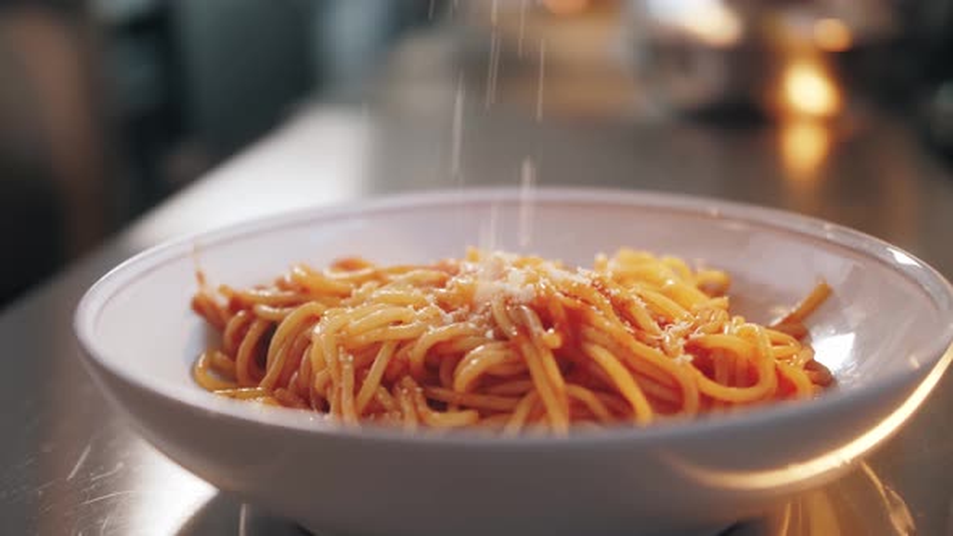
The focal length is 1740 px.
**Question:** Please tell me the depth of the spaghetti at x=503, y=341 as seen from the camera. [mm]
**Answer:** roughly 452 millimeters

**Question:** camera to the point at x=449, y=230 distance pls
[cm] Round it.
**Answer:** roughly 54 centimeters

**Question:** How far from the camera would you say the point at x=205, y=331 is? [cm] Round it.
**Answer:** roughly 49 centimeters

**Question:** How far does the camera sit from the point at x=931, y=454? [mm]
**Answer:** roughly 486 millimeters

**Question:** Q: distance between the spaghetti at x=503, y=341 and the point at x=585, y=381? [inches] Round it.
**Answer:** roughly 1 inch

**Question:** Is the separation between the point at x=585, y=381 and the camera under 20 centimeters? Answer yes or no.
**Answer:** no

